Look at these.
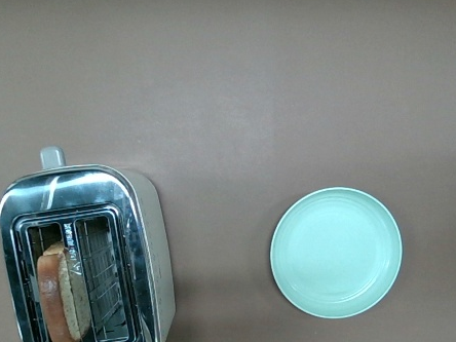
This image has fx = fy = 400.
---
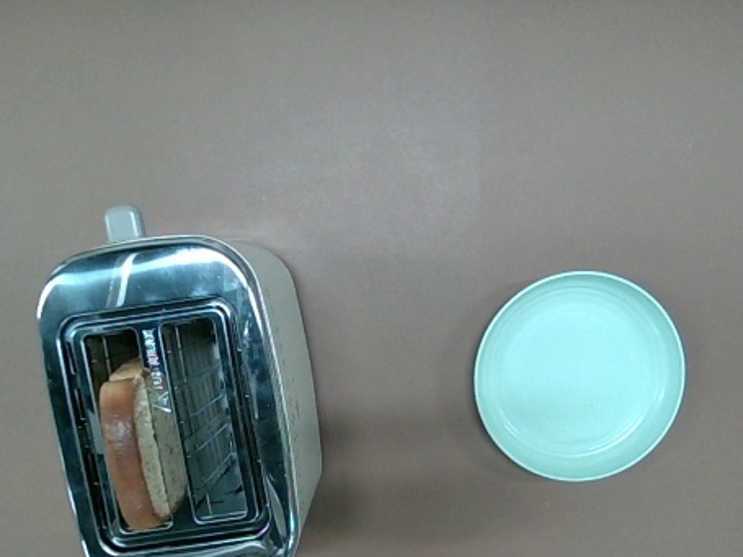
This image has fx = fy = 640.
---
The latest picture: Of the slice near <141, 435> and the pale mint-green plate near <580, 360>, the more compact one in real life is the slice.
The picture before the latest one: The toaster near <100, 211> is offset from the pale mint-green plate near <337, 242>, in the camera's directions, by 30.3 cm left, 3.9 cm up and 18.7 cm back.
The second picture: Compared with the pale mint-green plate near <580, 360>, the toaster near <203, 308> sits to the left in the photo.
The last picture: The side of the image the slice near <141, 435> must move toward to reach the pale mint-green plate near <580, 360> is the right.
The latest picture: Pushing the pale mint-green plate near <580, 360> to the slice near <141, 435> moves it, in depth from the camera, closer
